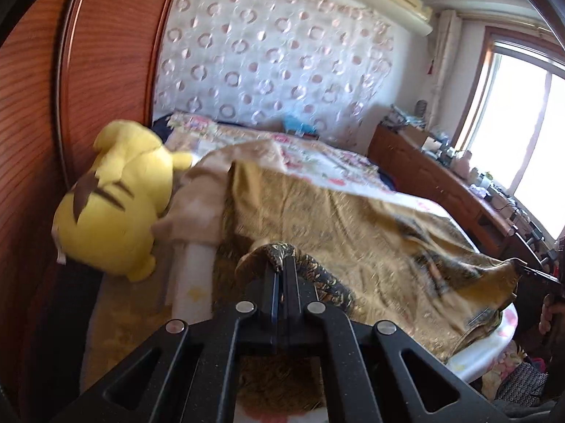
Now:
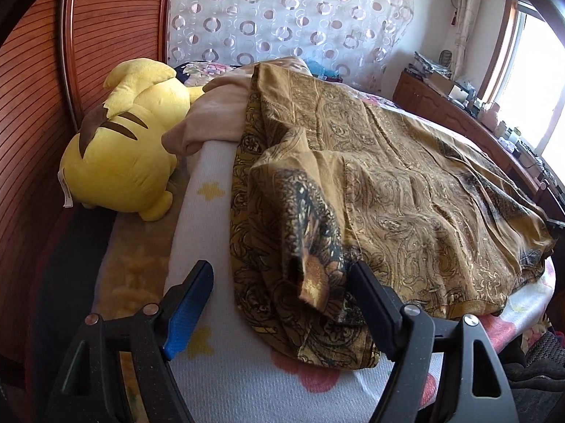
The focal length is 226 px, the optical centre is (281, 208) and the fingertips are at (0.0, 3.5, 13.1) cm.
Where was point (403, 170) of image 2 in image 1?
[354, 262]
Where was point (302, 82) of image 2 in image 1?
[272, 181]
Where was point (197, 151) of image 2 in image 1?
[181, 247]
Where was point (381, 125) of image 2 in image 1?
[341, 214]
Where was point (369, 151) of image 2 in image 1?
[325, 248]
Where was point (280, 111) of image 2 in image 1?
[248, 223]
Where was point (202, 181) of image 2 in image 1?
[190, 287]
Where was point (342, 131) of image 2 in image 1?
[303, 232]
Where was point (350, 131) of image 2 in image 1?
[310, 229]
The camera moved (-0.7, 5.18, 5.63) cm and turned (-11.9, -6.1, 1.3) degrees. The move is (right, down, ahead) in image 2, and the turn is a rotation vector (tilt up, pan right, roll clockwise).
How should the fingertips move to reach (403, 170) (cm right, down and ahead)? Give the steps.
In image 1: (354, 262)
Lens distortion: too large to triangulate
Depth ≈ 19.6 cm
Right of the camera ≈ 12.0 cm
Down from the camera ≈ -3.8 cm
Offset = (right, down, depth) − fingertips = (12.0, -3.8, 19.6) − (0.0, 3.5, 13.1) = (12.0, -7.3, 6.5) cm
If I closed now, would that point be between the fingertips? no
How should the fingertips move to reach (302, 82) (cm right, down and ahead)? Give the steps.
In image 1: (272, 181)
Lens distortion: too large to triangulate
Depth ≈ 25.2 cm
Right of the camera ≈ 2.7 cm
Down from the camera ≈ -15.9 cm
Offset = (right, down, depth) − fingertips = (2.7, -15.9, 25.2) − (0.0, 3.5, 13.1) = (2.7, -19.4, 12.1) cm
If I closed now, would that point be between the fingertips? no
